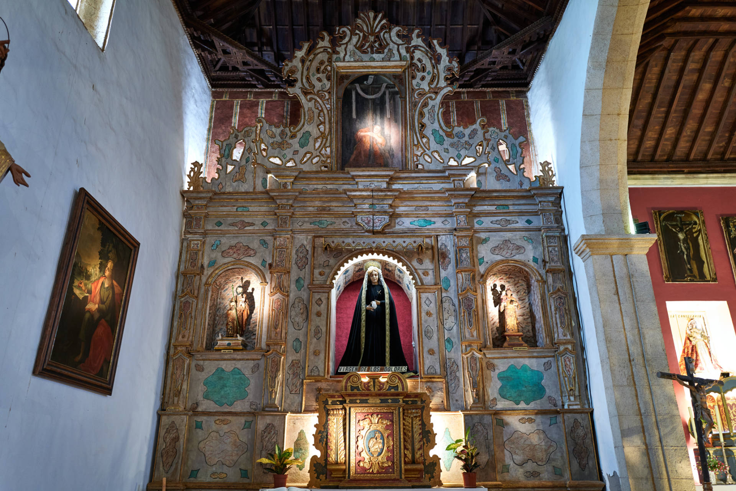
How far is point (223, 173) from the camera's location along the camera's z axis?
32.8 ft

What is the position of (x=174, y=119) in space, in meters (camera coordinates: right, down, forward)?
(-3.08, -2.01, 9.39)

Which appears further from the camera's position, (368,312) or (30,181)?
(368,312)

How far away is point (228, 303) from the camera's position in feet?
31.4

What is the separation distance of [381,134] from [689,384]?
20.1 feet

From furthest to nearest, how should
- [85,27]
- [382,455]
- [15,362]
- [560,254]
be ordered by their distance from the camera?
1. [560,254]
2. [382,455]
3. [85,27]
4. [15,362]

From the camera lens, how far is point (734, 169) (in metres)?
11.9

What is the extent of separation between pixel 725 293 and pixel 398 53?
746 centimetres

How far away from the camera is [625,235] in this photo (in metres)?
7.88

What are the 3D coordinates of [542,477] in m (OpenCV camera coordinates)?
(2.37, 3.16, 8.03)

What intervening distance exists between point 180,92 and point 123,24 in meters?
2.34

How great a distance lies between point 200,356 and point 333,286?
223cm

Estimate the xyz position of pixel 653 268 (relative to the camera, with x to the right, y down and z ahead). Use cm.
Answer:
(536, 43, 1109)

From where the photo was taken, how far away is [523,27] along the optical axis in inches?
432

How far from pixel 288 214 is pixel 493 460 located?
481cm

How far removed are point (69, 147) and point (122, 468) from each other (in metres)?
3.87

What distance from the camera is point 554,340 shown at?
873 centimetres

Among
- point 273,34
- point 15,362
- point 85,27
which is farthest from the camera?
point 273,34

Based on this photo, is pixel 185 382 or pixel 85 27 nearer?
pixel 85 27

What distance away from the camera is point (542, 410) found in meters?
8.36

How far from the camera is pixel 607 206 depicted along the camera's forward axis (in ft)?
26.9

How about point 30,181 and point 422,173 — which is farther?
point 422,173

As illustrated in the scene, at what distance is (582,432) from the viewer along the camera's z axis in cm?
818
